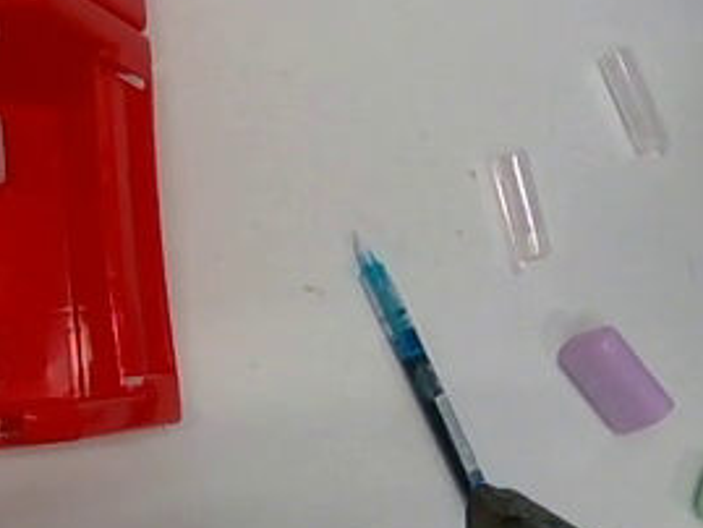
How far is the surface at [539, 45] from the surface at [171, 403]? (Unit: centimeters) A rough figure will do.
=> About 21 cm.
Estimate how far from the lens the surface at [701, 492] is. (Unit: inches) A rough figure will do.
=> About 16 in.
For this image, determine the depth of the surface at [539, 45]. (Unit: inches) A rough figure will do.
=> About 16 in.
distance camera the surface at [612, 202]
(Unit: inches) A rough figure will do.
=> About 16 in.
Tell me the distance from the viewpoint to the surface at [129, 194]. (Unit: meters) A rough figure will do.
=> About 0.30 m.
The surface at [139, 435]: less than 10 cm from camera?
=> Nope.
